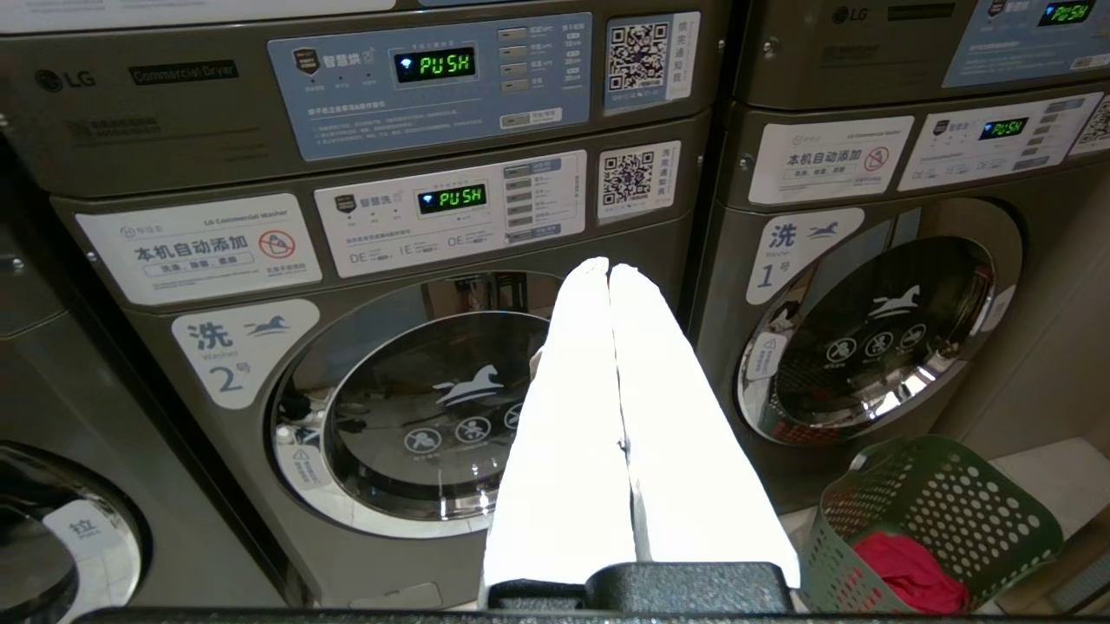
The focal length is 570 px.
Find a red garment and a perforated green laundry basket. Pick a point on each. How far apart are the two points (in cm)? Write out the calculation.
Red garment: pixel (899, 560), depth ≈ 120.2 cm
Perforated green laundry basket: pixel (923, 490), depth ≈ 122.3 cm
Gap across the image ≈ 15.6 cm
Depth gap = 122.3 - 120.2 = 2.1 cm
Straight-line distance = sqrt(gap across the image^2 + depth gap^2) = sqrt(15.6^2 + 2.1^2) = 15.7 cm
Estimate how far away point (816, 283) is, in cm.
84.4
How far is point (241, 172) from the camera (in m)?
0.51
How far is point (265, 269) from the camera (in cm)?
58.0
